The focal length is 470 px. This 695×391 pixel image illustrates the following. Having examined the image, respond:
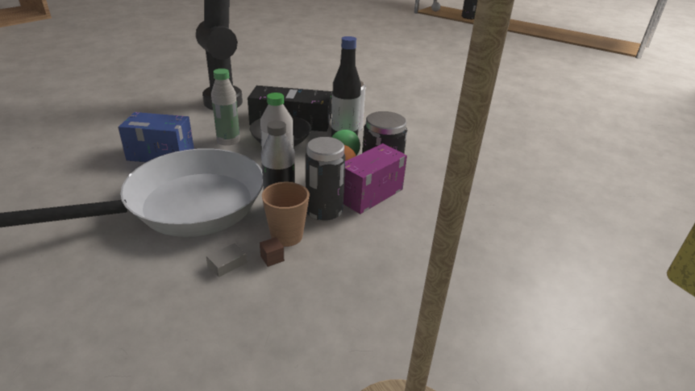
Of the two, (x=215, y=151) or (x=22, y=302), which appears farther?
(x=215, y=151)

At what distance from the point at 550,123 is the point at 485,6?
1.043 metres

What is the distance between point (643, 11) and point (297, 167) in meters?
2.202

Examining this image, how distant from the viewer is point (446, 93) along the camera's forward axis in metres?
1.334

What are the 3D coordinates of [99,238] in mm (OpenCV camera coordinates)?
(-398, 69, 759)

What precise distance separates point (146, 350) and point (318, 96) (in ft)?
2.257

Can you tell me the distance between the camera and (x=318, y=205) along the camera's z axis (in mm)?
798

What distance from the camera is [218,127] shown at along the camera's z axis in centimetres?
101.0

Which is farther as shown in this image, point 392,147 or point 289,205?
point 392,147

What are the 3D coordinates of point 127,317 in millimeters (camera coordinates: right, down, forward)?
(-293, 162, 630)

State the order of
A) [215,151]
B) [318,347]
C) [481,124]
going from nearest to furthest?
[481,124] < [318,347] < [215,151]

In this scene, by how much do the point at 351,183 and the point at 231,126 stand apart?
339 millimetres

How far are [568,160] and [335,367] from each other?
733mm

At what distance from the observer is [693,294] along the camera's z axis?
173 mm

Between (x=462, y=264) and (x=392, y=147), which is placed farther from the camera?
(x=392, y=147)

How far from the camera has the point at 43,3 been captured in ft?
5.732

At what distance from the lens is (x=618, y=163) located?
1041mm

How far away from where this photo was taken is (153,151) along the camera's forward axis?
0.940 m

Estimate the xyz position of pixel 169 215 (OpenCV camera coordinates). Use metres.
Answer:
(-0.304, 0.034, 0.809)

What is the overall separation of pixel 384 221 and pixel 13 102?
3.235ft

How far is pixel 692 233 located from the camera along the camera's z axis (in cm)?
16.9

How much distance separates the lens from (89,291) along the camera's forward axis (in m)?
0.664

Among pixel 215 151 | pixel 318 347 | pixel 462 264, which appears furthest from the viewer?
pixel 215 151
